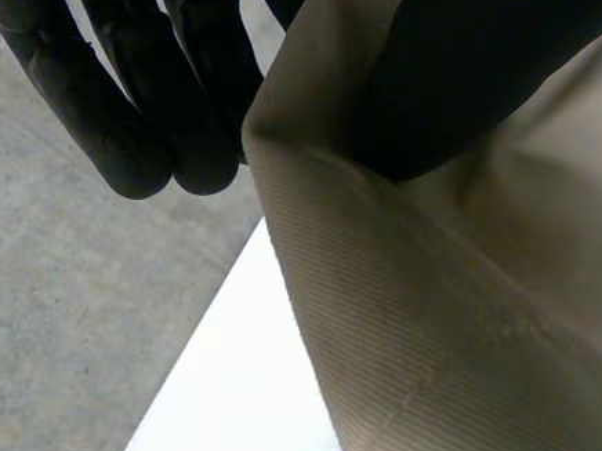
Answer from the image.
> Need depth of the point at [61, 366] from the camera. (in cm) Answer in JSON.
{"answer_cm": 64.3}
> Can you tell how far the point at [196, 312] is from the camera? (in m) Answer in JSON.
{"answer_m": 0.755}
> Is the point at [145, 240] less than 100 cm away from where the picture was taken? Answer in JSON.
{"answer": true}
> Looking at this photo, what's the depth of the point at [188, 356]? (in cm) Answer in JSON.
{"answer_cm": 71.5}
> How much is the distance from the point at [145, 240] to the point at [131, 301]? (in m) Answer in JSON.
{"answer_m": 0.080}
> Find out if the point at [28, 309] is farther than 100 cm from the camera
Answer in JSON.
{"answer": false}
